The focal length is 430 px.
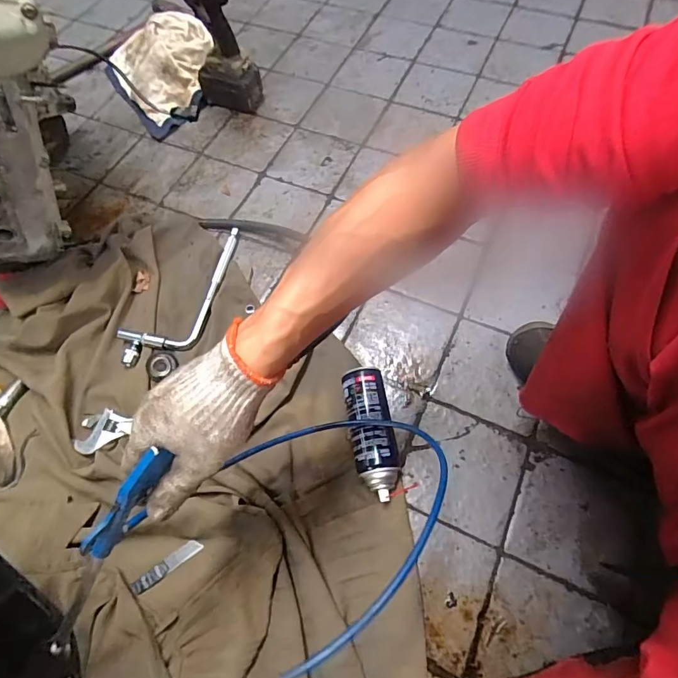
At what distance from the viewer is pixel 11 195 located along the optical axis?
1.966 feet

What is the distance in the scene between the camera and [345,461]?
0.614 m

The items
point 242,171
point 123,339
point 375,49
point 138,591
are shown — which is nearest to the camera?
point 138,591

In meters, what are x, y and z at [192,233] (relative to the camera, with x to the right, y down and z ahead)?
(-0.271, -0.194, 0.797)

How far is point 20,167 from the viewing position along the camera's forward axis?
56.9cm

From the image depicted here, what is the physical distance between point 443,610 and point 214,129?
94.7 centimetres

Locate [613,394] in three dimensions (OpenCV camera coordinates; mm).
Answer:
(270, 54, 433)

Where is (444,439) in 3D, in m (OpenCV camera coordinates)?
(0.150, 0.144, 0.626)

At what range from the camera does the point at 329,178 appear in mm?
856

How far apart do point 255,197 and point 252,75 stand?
0.254m

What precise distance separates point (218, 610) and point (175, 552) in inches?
3.71

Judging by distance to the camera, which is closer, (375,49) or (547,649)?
(547,649)

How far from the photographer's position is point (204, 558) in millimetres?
567

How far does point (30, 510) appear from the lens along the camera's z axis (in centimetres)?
58.4

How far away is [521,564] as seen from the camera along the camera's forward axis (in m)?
0.549

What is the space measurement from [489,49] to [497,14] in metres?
0.102

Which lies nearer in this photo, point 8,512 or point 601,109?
point 601,109

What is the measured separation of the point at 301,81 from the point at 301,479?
0.841 metres

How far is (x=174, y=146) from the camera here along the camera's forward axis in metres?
0.897

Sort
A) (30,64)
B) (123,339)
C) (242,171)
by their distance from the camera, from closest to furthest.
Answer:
(30,64) → (123,339) → (242,171)

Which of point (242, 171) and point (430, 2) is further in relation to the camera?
point (430, 2)

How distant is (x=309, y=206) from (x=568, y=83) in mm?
606

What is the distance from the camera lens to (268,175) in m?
0.864
